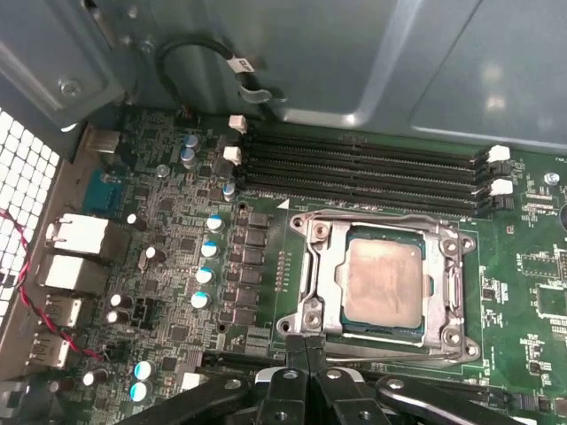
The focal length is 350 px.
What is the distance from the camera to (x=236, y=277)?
0.185 metres

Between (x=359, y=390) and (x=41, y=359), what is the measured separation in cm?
14.4

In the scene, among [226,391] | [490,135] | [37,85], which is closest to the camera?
[226,391]

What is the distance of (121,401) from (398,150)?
19.8 centimetres

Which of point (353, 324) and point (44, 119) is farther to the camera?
point (353, 324)

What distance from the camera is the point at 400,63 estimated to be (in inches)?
6.38

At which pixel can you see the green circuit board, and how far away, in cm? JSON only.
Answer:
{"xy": [178, 256], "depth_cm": 19.0}

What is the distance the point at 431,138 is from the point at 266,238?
118 millimetres

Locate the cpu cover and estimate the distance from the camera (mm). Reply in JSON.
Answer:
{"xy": [452, 274], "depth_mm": 183}

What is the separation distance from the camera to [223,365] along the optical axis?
0.551 feet

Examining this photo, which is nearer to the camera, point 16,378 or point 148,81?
point 16,378

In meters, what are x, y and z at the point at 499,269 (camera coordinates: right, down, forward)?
(0.118, 0.029, 0.189)

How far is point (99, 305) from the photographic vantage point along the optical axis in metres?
0.181

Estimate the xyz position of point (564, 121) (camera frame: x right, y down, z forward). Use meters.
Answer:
(0.151, -0.051, 0.186)

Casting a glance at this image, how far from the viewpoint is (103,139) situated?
18.2cm

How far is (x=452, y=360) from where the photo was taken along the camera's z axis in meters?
0.173

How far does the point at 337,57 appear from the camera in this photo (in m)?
0.167

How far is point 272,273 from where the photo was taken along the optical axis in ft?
0.615

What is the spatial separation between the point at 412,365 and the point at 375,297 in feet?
0.123
